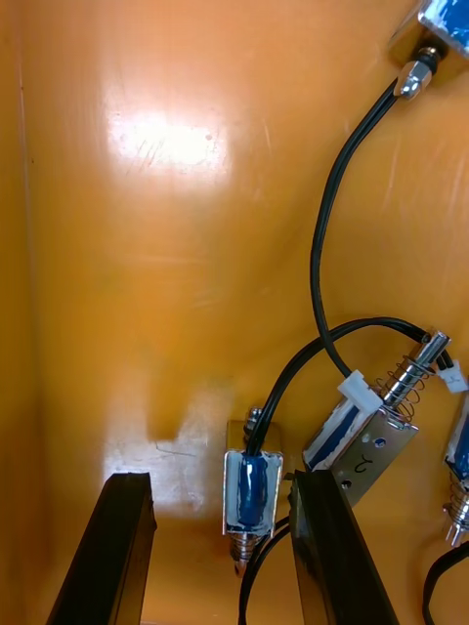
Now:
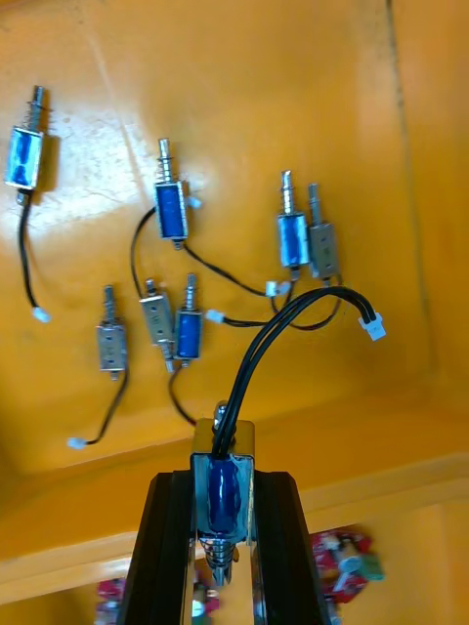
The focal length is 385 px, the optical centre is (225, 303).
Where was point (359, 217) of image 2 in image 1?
out of view
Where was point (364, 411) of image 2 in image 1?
out of view
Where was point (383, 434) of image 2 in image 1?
out of view
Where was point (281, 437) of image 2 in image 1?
out of view
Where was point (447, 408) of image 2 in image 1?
out of view
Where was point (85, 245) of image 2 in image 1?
[446, 246]
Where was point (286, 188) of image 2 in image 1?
out of view
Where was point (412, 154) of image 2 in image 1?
out of view
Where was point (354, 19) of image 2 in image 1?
out of view
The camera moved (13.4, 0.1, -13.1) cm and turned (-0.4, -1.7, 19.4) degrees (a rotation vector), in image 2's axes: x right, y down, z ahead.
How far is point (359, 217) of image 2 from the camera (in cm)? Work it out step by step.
Match in image 1: out of view, so can't triangulate
Estimated depth ~ 22.7 cm
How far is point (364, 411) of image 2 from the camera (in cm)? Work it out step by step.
Match in image 1: out of view, so can't triangulate
Estimated depth ~ 24.6 cm
